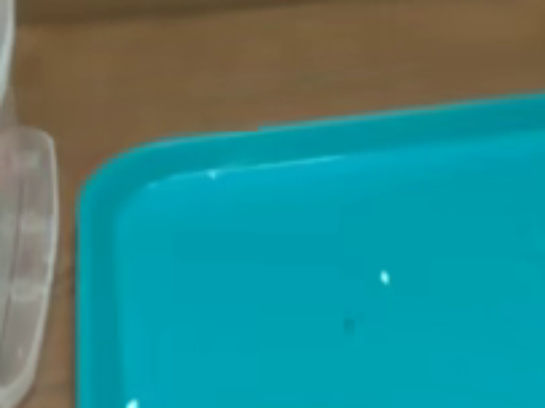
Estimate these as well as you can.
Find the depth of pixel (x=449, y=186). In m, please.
0.429 metres
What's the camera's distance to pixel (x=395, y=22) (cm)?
59.0 centimetres
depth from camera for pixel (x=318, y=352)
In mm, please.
345 millimetres
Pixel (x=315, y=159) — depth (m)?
0.451 metres
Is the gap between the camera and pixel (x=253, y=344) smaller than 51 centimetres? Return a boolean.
true
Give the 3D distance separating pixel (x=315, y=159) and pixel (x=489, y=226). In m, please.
0.096 metres
